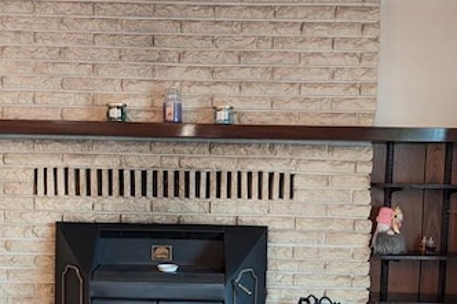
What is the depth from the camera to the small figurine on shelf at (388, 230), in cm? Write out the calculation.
Opposite edges: (387, 206), (387, 255)
Real span across the line of sight ≈ 24.3 cm
Span in the image = 255 - 206 = 49 px
Focal length ≈ 610 px
Depth = focal length * real span / span in the image = 610 * 24.3 / 49 = 302.5 cm
